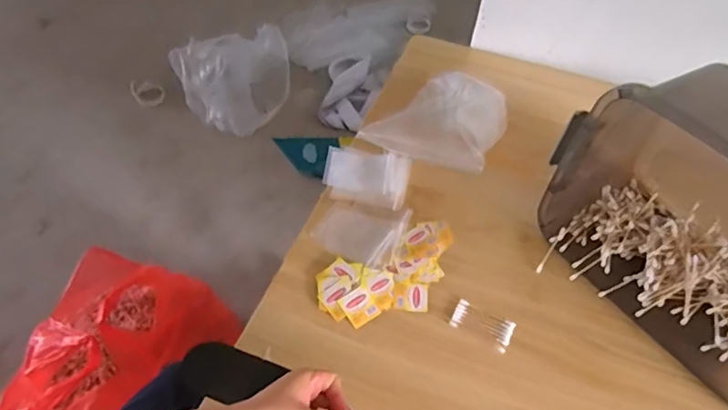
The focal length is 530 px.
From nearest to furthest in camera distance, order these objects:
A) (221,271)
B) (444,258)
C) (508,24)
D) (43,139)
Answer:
(444,258) → (508,24) → (221,271) → (43,139)

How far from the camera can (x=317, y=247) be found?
0.71m

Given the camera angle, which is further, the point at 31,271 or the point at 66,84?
the point at 66,84

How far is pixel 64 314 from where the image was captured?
3.145 feet

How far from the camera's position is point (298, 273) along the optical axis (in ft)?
2.23

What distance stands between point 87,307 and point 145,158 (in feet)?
1.92

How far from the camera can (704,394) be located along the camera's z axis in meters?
0.60

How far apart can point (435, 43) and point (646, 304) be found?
21.92 inches

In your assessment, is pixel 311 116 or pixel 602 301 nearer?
pixel 602 301

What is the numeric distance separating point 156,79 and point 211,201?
1.555ft

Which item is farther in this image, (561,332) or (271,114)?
(271,114)

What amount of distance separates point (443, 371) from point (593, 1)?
64.6 centimetres

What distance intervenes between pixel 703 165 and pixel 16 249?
146.2 centimetres

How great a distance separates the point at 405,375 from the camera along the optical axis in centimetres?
60.7

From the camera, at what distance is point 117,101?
1568mm

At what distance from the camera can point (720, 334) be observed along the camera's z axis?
2.083ft

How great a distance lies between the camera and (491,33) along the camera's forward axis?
95.4 centimetres

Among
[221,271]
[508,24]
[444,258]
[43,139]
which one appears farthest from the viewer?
[43,139]

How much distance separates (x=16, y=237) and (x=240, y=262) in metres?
0.57

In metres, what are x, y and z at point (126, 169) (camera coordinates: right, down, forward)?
(-0.638, -0.095, 1.437)

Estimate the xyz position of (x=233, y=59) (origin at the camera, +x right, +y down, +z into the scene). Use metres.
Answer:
(-0.357, -0.396, 1.483)

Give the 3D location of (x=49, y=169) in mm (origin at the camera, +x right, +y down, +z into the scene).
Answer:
(-838, -92, 1429)

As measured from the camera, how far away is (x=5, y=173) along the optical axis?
1414mm
